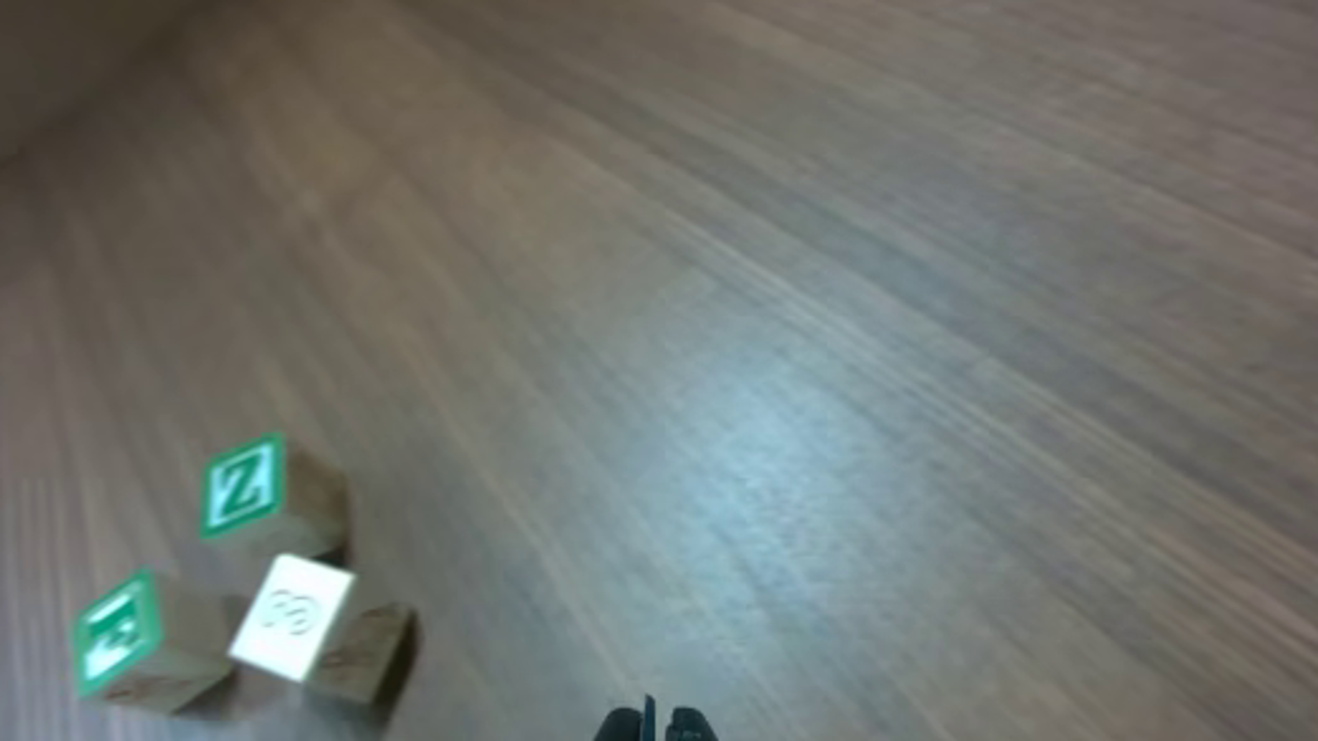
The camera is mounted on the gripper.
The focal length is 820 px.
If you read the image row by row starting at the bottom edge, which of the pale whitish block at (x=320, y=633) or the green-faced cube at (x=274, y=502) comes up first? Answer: the pale whitish block
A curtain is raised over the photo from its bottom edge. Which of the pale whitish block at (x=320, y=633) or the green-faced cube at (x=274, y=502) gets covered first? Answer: the pale whitish block
